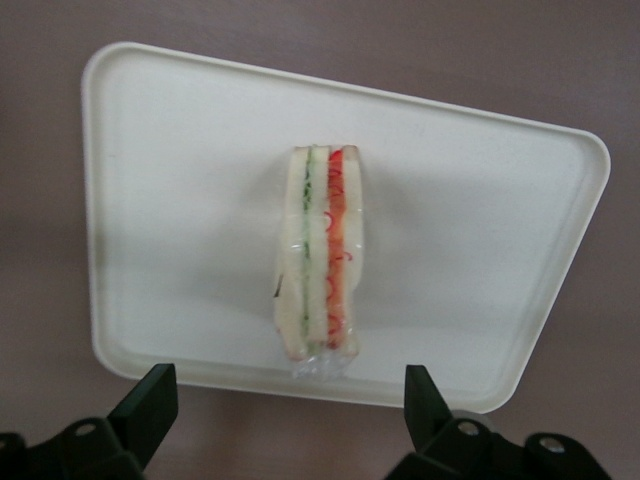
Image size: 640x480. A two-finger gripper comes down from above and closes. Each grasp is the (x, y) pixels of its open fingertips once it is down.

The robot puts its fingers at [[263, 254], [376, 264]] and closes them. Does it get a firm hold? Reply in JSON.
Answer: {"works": true}

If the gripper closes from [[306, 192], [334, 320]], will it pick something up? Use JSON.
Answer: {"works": false, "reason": "finger_hits_object"}

